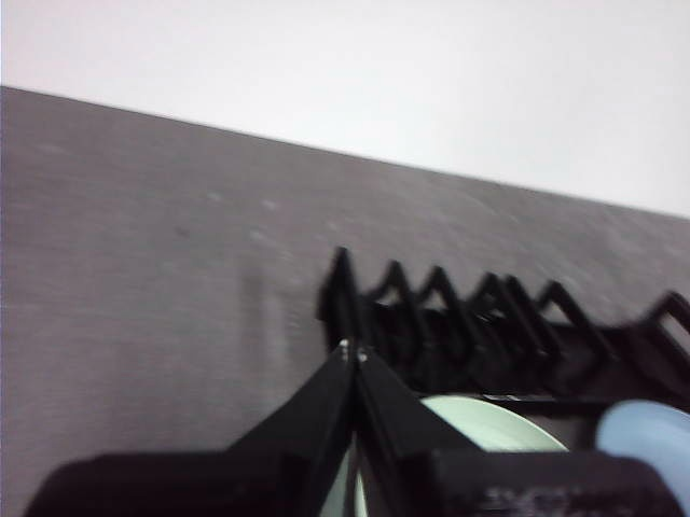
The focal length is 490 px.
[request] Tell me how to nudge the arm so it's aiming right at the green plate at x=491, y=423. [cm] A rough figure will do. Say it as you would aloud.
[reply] right by eleven centimetres and down by twenty centimetres
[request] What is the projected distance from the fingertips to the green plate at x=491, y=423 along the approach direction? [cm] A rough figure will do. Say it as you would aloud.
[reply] twenty-one centimetres
